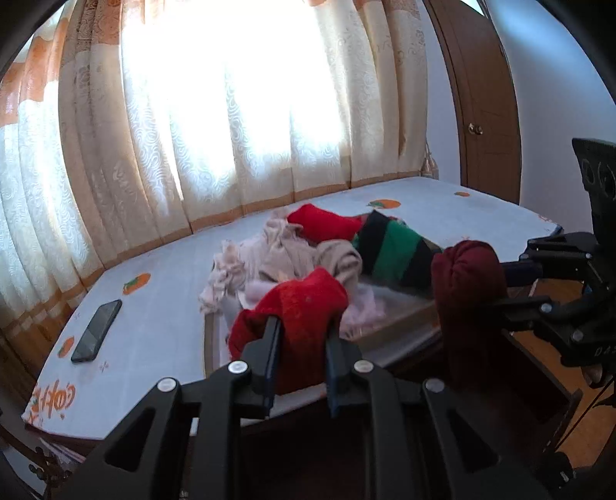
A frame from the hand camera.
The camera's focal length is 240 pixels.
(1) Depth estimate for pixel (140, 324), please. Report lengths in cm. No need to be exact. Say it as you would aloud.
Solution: Twenty-nine centimetres.
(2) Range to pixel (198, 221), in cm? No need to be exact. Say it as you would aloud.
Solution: Sixty-one centimetres.
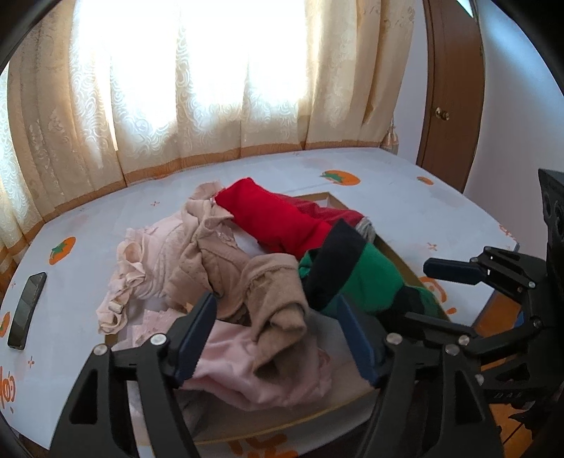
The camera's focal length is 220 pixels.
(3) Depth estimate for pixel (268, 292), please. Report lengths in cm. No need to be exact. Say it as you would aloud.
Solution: Thirteen centimetres.
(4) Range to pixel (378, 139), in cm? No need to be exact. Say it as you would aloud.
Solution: Sixty-three centimetres.
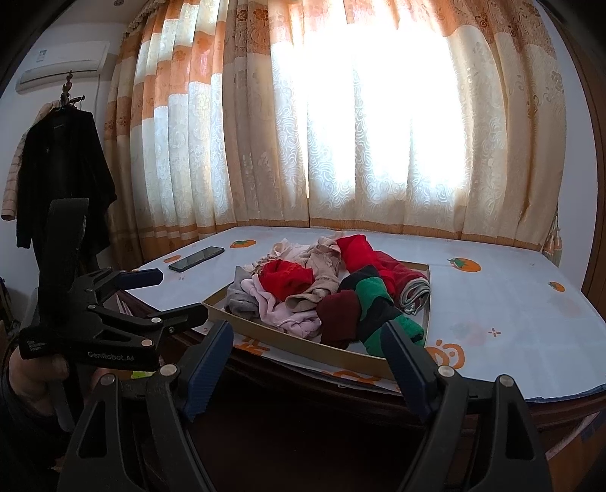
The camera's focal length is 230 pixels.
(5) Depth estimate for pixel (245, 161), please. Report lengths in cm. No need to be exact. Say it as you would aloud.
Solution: Seventy-eight centimetres.
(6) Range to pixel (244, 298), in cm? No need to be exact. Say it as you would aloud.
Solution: Thirty-two centimetres.
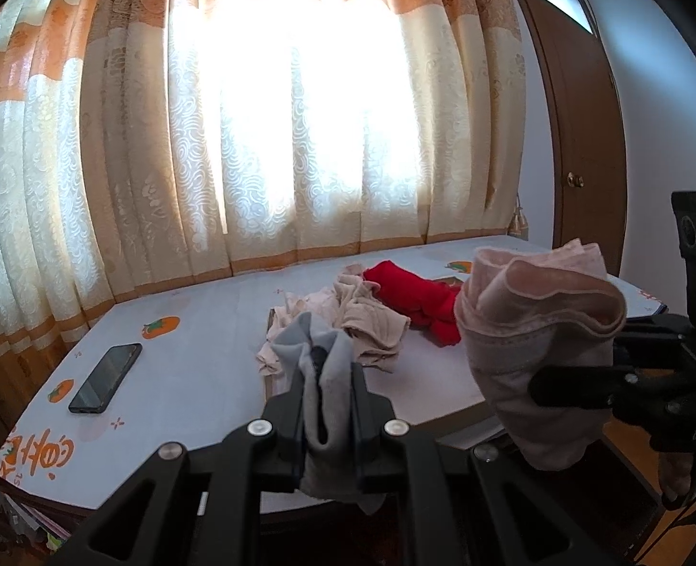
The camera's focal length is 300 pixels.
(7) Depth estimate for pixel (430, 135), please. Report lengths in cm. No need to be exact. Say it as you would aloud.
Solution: Sixty-three centimetres.
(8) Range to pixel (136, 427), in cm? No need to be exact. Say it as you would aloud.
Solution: Twenty-two centimetres.
